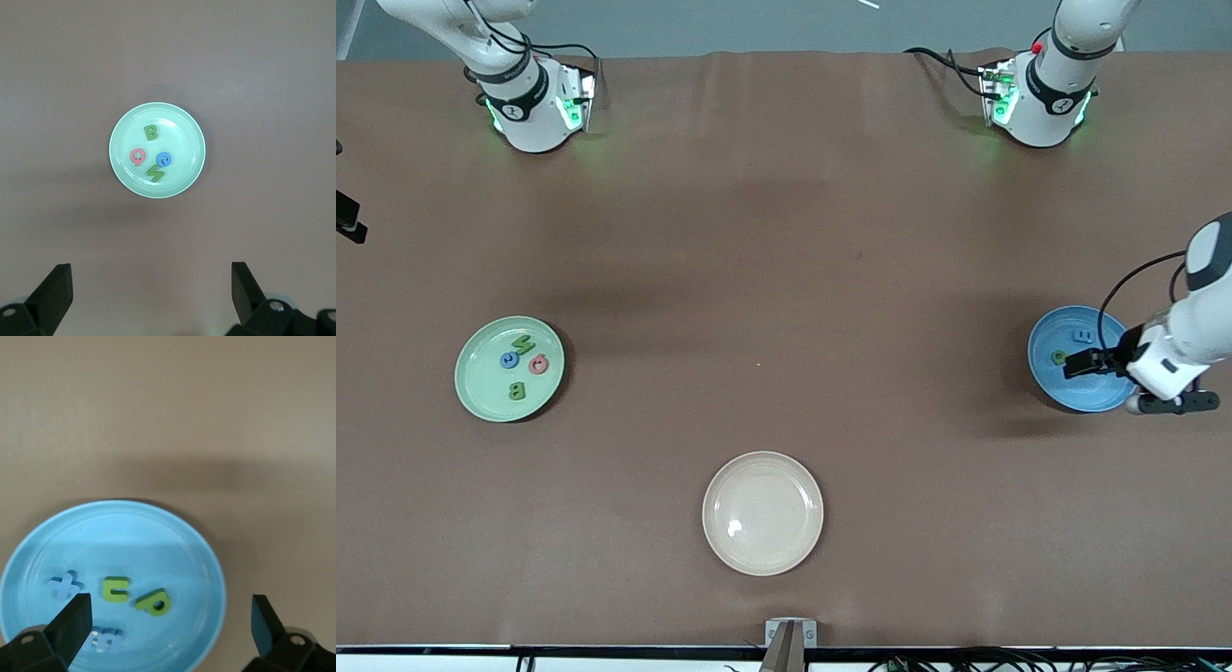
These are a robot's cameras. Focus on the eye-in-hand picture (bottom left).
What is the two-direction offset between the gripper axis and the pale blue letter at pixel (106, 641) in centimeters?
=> 7.1 cm left, then 7.9 cm down
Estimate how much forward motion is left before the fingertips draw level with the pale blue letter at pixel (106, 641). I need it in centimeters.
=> approximately 9.5 cm
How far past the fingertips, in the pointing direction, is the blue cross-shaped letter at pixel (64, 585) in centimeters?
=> approximately 8.5 cm
